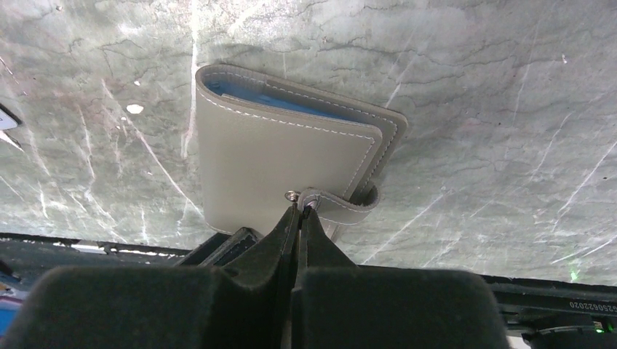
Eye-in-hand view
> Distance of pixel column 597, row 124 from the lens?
~0.119 m
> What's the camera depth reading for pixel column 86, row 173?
~0.183 m
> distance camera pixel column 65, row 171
~0.185 m
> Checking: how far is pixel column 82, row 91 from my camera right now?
~0.137 m
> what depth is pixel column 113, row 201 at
~0.203 m
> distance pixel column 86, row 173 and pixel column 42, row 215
~0.089 m
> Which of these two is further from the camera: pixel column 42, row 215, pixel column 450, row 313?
pixel column 42, row 215
